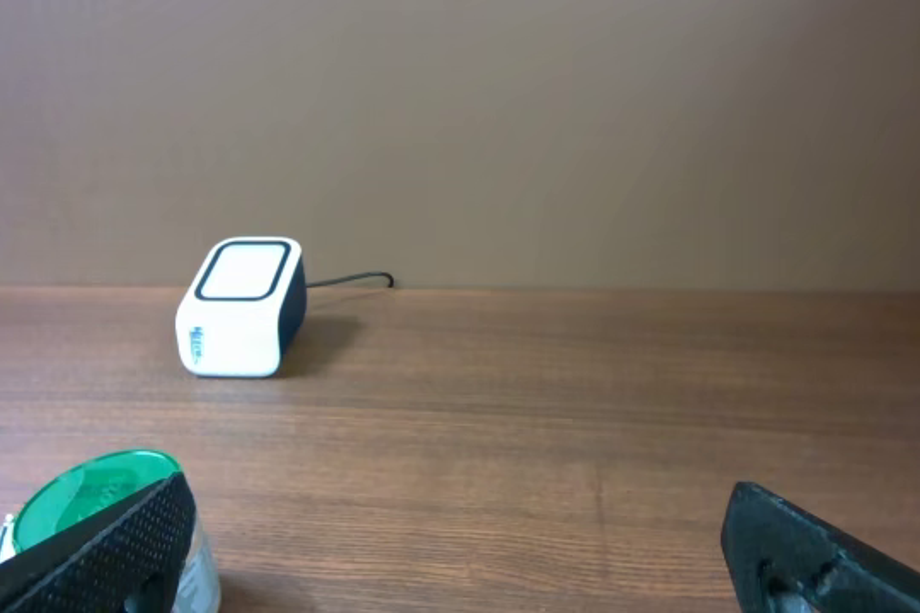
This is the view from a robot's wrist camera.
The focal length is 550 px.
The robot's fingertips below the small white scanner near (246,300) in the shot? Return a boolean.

True.

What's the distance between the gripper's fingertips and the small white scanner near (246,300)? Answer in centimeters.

41.9 cm.

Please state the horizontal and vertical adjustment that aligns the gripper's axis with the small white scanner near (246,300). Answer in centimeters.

You'd move 18.4 cm to the left and 12.1 cm down.

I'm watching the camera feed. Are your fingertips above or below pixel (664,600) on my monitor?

In the frame, the fingertips are above pixel (664,600).

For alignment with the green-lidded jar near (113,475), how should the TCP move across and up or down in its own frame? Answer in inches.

To center the green-lidded jar near (113,475) on the tool axis, the gripper moves 6.2 in to the left and 4.0 in down.

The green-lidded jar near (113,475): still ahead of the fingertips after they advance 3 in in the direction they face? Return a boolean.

True

